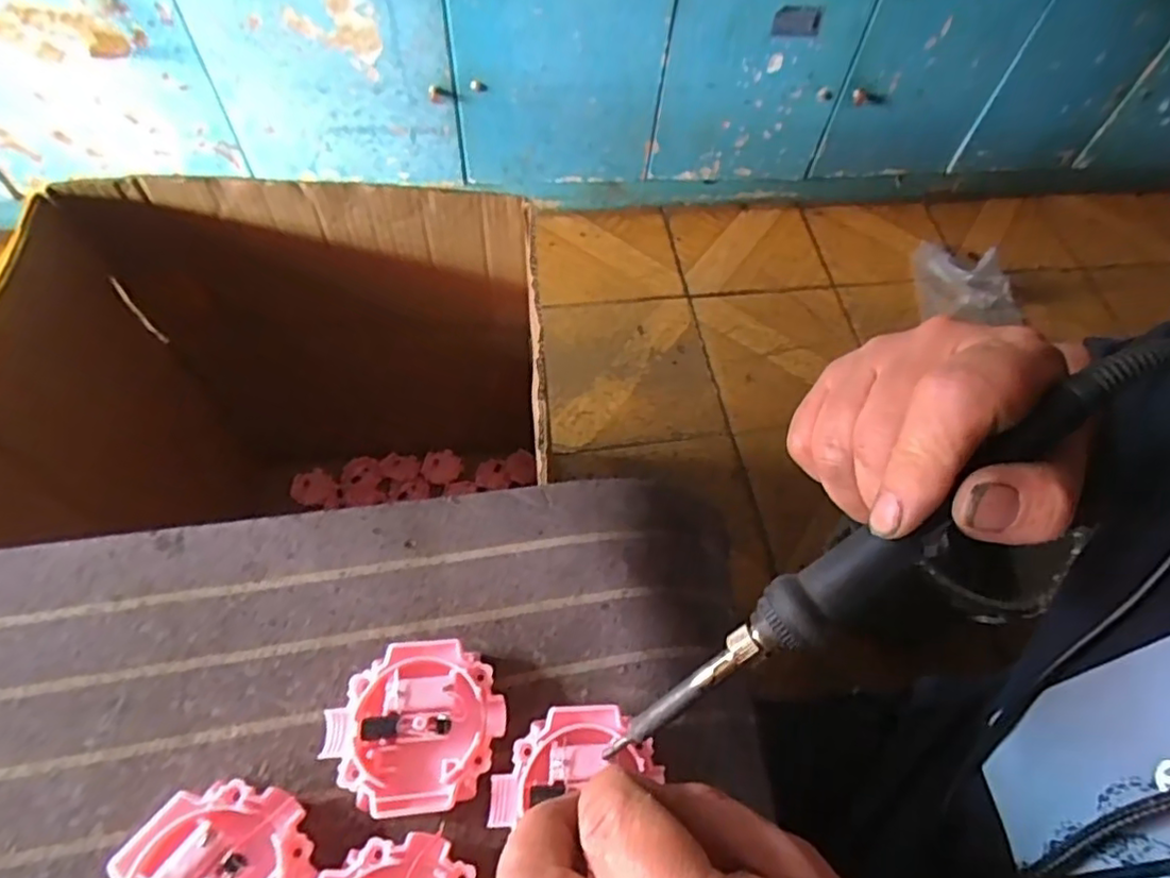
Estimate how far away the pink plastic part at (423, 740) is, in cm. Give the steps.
Edge pixels: (324, 720), (507, 720)
True size ≈ 6.1 cm
Size in the image = 507 − 324 = 183 px
Focal length ≈ 660 px
Distance from the camera = focal length × true size / size in the image = 660 × 6.1 / 183 = 22.0 cm
